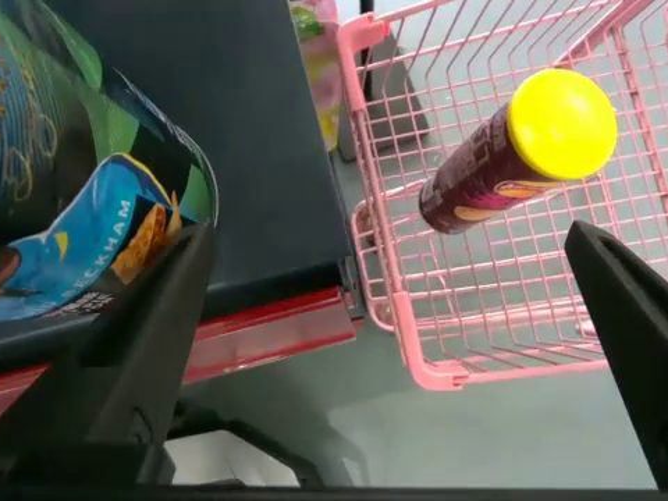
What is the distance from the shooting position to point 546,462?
38.13 inches

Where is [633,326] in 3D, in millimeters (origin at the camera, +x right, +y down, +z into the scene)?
(61, 15, 89)

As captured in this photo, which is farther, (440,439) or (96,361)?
(440,439)

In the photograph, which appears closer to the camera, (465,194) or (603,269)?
(603,269)

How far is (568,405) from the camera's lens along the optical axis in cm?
97.5

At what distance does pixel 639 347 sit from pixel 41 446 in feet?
0.34

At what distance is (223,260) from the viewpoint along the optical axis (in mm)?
131

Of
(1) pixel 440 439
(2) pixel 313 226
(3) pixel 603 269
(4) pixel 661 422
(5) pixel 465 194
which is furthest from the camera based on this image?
(1) pixel 440 439

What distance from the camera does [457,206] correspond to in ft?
1.23

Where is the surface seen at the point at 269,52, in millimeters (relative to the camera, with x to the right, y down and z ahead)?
(-19, -59, 137)

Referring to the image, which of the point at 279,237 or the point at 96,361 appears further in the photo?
the point at 279,237

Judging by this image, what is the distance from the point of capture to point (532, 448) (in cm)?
97.1

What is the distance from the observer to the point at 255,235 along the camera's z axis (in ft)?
0.43

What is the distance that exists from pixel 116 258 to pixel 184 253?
0.049 ft

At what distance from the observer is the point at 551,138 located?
0.25 m

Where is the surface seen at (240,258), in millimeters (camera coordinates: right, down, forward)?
(-27, 2, 131)

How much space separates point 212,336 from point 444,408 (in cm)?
94.7

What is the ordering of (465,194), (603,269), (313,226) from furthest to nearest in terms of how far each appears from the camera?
(465,194)
(313,226)
(603,269)

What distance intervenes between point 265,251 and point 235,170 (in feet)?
0.08

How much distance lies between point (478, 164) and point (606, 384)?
2.955ft

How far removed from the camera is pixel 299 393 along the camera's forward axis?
3.287 ft

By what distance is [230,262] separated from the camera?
0.430 ft
